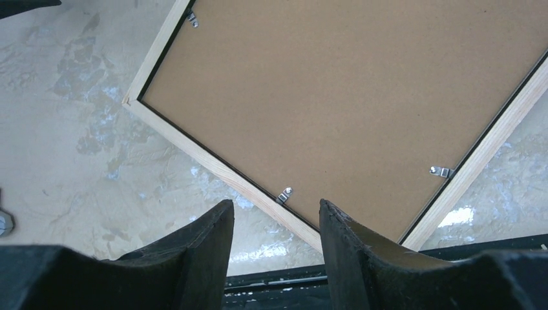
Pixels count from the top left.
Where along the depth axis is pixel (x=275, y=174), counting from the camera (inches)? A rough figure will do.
11 in
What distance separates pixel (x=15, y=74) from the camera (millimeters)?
372 mm
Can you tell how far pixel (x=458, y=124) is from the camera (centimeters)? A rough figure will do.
24 cm
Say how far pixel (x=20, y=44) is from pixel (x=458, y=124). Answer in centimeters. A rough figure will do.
53 cm
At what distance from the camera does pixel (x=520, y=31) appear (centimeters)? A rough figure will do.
23 cm
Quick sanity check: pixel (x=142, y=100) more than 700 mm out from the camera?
Nope
